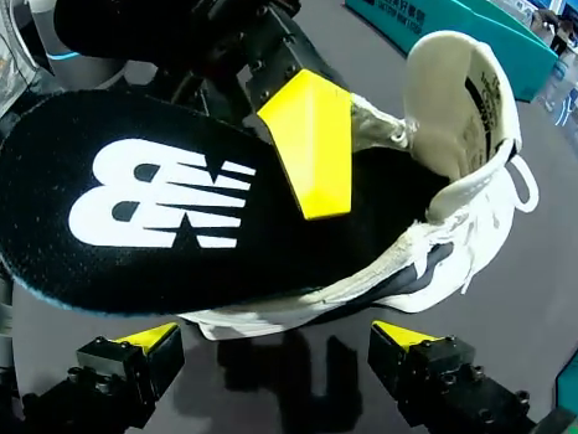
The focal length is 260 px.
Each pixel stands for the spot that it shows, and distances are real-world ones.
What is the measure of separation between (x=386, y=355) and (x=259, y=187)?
3.14 inches

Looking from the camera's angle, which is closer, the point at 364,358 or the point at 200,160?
the point at 200,160

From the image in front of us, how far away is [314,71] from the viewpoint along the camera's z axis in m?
0.066

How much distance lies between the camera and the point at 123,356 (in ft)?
0.195

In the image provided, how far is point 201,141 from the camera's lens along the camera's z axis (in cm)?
6.6

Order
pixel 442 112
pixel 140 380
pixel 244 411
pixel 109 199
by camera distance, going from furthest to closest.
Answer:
pixel 244 411 → pixel 442 112 → pixel 140 380 → pixel 109 199

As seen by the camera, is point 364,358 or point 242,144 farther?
point 364,358

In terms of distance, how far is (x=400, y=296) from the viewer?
6.44 inches

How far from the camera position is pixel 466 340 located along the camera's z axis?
0.165m

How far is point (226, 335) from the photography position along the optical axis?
0.530 feet

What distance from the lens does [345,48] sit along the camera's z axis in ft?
1.140

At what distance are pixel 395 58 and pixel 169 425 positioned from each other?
20.79 inches

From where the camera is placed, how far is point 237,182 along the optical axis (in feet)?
0.239

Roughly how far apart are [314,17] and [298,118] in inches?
20.08

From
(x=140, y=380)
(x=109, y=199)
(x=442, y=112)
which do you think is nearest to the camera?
(x=109, y=199)

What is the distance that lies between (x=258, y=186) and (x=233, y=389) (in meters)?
0.157

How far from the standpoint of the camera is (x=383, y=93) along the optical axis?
294 millimetres

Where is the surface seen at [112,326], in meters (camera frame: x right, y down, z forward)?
(-0.150, 0.092, 0.173)

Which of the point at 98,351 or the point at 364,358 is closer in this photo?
the point at 98,351

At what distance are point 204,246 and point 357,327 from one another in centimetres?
15.6

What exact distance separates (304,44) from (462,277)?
17.7 cm

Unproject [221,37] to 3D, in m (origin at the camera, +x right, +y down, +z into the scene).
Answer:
(-0.027, -0.076, 0.089)

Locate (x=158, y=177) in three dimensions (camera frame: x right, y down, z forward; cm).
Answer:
(-2.9, -0.9, 5.4)
